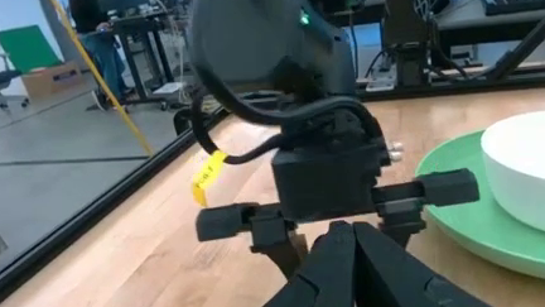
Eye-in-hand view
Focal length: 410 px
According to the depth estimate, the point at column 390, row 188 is 25.6 centimetres from the camera.
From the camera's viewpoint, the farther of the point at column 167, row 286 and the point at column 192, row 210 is the point at column 192, row 210.
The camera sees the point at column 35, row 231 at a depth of 244.8 centimetres.
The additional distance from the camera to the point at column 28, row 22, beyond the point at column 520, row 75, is 514.8 centimetres.
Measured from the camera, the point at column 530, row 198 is 30.3 centimetres away.
